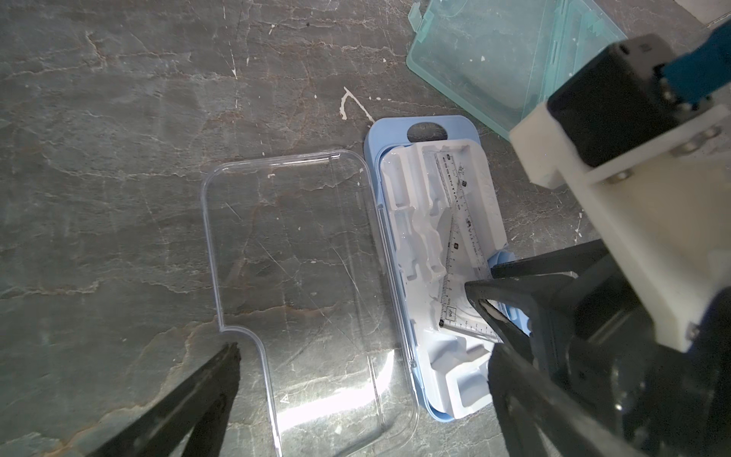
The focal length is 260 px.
To be in line with the ruler, the fingertips should slide 7 centimeters right.
The ruler lies ahead of the gripper tips, along the gripper axis, by 9 centimeters.
